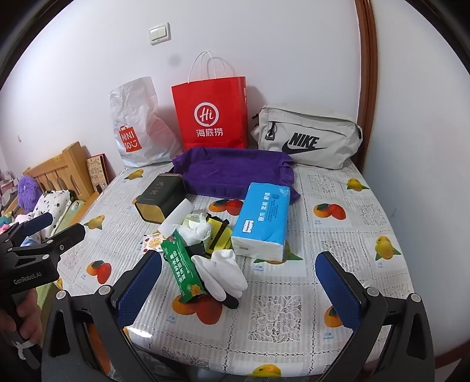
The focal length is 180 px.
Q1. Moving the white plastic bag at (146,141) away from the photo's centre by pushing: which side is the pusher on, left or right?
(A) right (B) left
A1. (A)

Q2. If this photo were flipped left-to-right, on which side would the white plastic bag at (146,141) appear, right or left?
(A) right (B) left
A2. (A)

